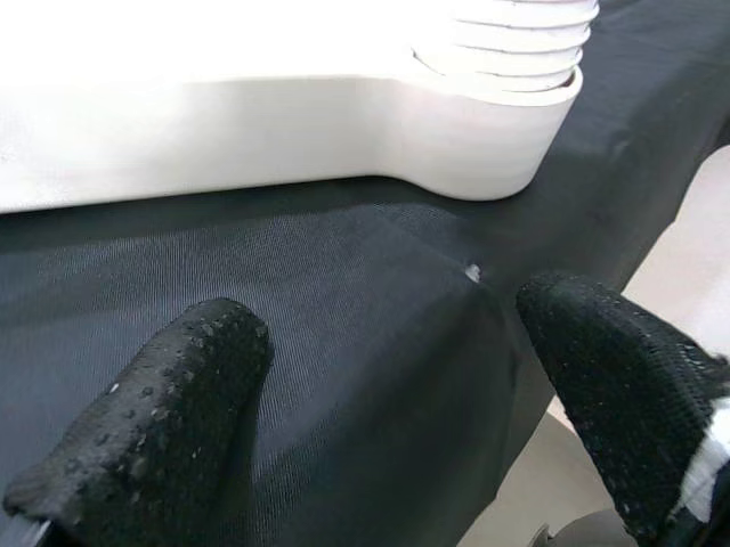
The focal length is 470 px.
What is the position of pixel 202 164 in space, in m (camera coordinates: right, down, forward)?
(-0.047, -0.030, 0.131)

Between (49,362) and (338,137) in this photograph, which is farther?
(338,137)

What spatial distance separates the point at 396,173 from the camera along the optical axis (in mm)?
154

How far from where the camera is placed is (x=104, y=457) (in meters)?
0.055

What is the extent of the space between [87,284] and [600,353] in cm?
11.6

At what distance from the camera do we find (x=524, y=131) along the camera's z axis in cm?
13.5

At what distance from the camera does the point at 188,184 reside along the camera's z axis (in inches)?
5.31

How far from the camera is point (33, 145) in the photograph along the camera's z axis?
0.370 ft

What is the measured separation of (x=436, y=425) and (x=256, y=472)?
4.7cm

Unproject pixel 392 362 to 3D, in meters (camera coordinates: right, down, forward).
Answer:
(0.006, 0.022, 0.110)

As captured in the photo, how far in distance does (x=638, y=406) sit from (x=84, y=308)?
11.6 cm

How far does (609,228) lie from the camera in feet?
0.599

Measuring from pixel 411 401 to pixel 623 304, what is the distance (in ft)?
0.173

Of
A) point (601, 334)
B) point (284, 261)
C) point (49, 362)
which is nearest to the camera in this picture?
point (601, 334)

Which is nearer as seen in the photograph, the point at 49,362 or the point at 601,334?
the point at 601,334

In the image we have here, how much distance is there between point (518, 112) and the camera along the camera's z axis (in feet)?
0.419

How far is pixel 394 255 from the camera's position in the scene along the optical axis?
13.5 cm

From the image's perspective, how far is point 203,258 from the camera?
126 mm

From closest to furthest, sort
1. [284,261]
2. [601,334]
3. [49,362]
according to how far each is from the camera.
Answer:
[601,334] < [49,362] < [284,261]

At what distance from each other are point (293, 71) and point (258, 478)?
9.7cm

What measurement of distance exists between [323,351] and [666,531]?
0.232 ft

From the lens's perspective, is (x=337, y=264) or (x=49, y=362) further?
(x=337, y=264)

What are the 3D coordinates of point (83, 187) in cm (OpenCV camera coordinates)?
(-7.7, -2.3, 12.5)
